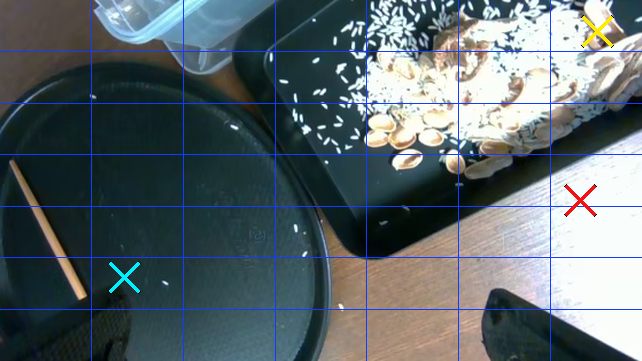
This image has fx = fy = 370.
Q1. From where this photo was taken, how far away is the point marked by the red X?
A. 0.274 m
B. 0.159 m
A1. A. 0.274 m

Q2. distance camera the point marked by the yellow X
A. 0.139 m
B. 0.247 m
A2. B. 0.247 m

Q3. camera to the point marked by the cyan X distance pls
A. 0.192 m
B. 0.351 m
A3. B. 0.351 m

